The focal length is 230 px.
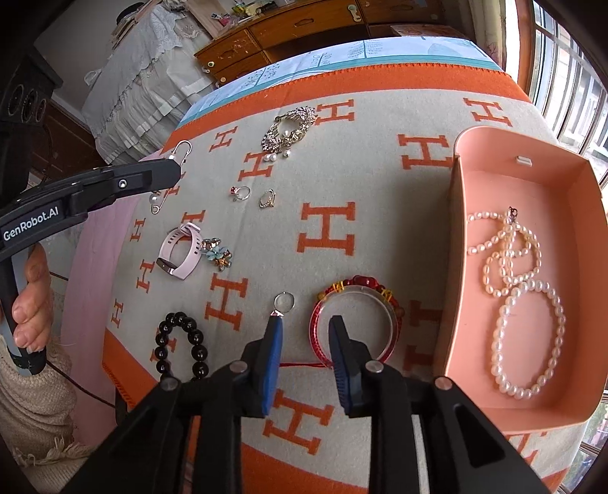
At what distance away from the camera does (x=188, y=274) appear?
227 mm

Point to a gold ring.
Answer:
(268,198)

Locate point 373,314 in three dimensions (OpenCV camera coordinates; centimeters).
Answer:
(4.5, 3.4, 14.4)

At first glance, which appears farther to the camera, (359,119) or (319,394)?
(359,119)

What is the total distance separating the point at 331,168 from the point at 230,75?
1.218m

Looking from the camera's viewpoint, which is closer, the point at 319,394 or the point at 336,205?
the point at 319,394

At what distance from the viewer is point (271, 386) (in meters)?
0.072

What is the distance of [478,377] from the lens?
9.8 centimetres

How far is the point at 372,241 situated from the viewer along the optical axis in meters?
0.160

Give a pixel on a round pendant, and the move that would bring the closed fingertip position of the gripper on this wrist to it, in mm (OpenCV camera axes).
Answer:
(285,302), offset (-15, -6, 42)

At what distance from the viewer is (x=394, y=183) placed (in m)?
0.166

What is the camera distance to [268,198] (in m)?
0.210

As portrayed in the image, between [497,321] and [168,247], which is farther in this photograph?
[168,247]

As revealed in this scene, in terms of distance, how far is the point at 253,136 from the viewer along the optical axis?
10.34 inches

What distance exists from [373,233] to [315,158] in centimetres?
9.8

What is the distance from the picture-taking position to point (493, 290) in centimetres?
11.0

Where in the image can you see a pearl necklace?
(509, 247)

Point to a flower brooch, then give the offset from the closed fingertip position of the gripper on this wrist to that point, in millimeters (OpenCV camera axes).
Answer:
(217, 254), offset (-80, -43, 72)

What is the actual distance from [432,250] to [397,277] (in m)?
0.031

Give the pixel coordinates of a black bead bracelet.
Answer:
[182,346]

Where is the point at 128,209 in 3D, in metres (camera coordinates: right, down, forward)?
(-0.692, -0.204, 0.701)

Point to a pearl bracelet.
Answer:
(526, 338)

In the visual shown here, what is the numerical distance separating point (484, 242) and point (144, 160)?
1.195 metres
